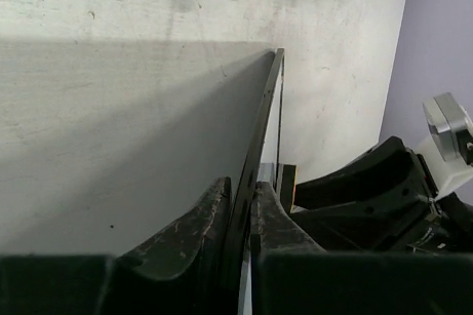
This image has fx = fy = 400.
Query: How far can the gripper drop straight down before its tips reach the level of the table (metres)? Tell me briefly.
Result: The tips are 0.101 m up.
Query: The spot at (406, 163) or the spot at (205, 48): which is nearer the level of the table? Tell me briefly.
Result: It's the spot at (205, 48).
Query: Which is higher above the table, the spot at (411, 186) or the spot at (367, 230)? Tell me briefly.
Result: The spot at (411, 186) is higher.
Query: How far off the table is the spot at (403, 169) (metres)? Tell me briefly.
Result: Its height is 0.120 m.
